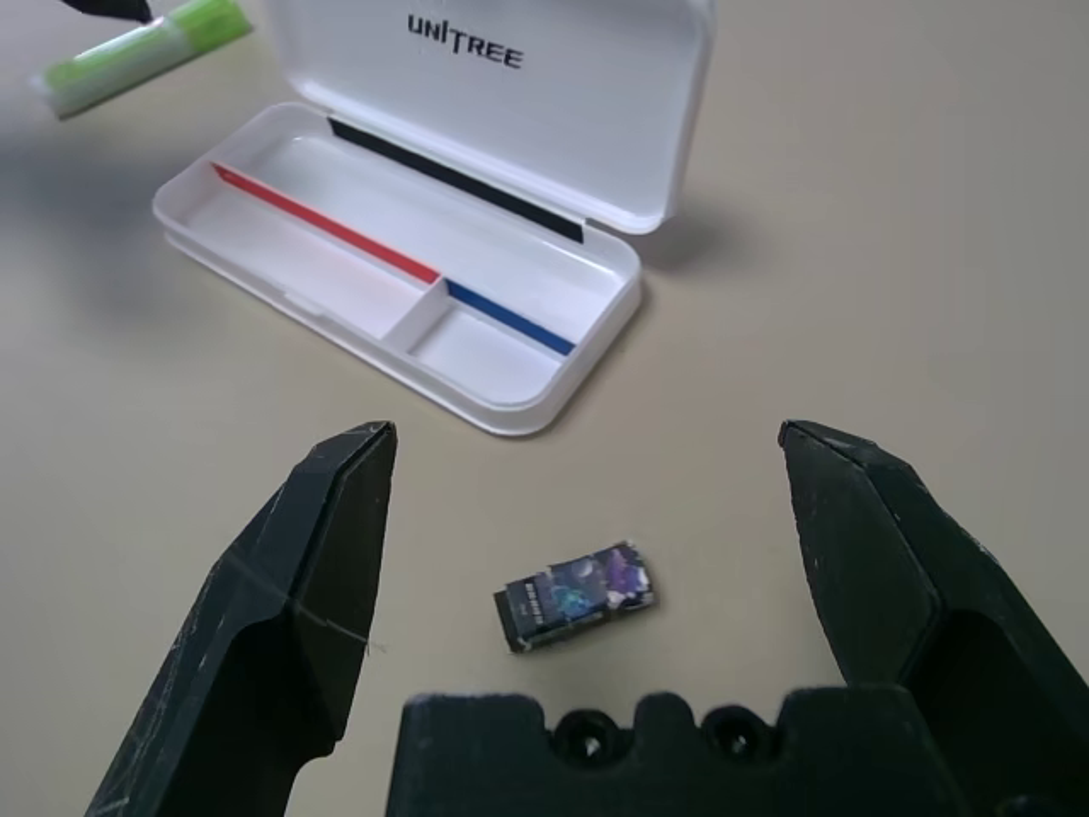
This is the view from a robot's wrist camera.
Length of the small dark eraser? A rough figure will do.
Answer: It's 4 centimetres long.
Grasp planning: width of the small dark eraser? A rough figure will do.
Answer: Just about 2 centimetres.
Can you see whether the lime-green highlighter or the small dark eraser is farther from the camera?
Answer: The lime-green highlighter is the farther one.
